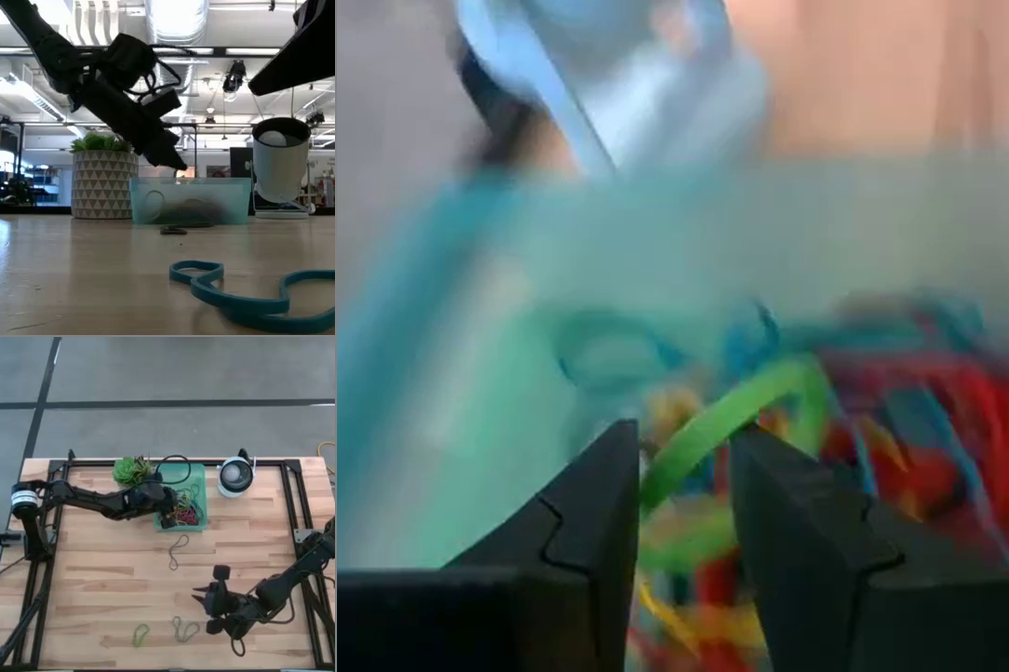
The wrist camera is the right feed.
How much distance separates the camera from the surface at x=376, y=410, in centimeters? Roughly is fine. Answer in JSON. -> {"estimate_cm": 24}
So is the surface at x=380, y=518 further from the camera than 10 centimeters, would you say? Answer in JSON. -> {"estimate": true}
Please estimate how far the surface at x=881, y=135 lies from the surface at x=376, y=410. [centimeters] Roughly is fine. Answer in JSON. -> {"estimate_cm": 24}
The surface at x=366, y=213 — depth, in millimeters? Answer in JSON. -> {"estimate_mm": 2032}
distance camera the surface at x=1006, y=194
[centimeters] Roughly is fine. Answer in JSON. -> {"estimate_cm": 23}
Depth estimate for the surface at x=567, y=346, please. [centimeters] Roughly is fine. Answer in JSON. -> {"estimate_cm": 25}
